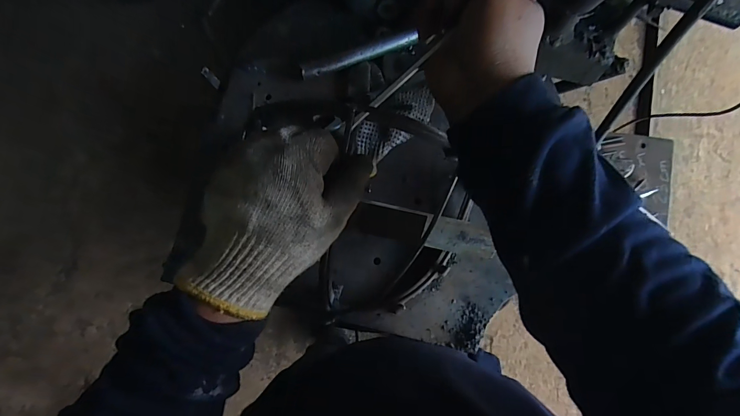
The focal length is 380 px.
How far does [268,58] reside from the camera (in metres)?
0.462

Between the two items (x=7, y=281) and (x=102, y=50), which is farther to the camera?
(x=102, y=50)

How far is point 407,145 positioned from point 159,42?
56.74 inches

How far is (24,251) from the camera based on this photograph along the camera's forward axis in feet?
4.110

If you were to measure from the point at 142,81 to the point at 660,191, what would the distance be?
5.027 feet

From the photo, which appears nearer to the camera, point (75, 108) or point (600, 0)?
point (600, 0)

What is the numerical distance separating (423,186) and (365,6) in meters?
0.249

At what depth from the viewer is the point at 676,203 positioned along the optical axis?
1.258 m

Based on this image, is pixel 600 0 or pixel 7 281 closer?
pixel 600 0

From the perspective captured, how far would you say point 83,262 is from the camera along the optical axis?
1.331 metres

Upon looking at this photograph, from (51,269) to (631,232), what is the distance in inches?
64.76

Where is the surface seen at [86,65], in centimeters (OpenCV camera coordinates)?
(-116.6, -58.8, 154.4)

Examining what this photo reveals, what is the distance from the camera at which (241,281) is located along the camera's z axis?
233 millimetres

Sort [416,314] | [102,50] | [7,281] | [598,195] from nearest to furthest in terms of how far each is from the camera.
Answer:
[598,195] → [416,314] → [7,281] → [102,50]

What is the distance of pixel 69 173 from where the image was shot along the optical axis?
4.254ft

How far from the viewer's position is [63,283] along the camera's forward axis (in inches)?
51.30

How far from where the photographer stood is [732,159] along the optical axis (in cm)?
130.0

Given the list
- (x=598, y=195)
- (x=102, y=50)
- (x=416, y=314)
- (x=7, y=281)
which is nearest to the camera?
(x=598, y=195)

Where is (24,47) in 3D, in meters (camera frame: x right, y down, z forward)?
(-1.363, -0.633, 1.479)

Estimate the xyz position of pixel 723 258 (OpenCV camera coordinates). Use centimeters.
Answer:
(118.8, 16.8, 126.0)

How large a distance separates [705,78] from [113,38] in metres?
2.251

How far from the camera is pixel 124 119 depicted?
131.5cm

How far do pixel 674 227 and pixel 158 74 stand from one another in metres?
1.866
